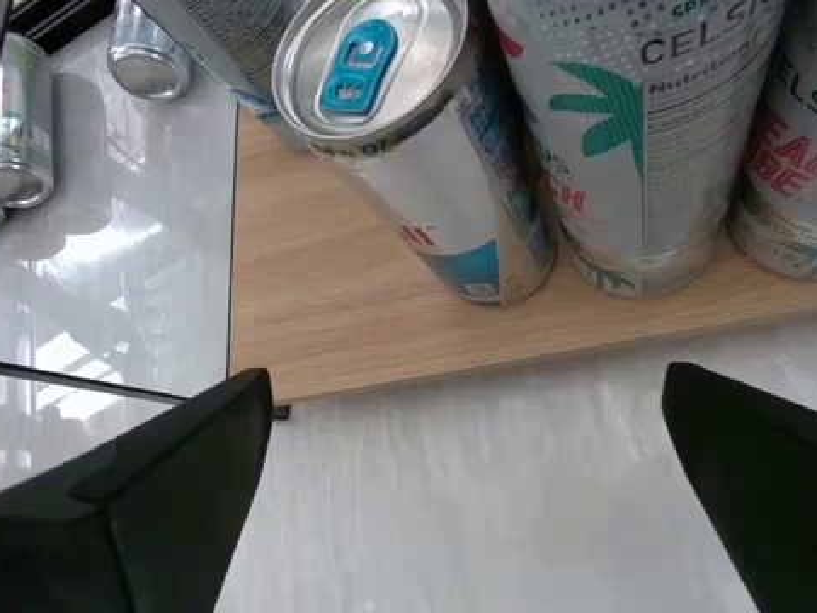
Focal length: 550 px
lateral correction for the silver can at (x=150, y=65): left
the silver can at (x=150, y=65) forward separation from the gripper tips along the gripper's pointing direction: 0.348 meters
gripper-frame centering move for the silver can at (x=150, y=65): 0.208 meters left / 0.082 meters up
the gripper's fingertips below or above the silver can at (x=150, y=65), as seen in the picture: below
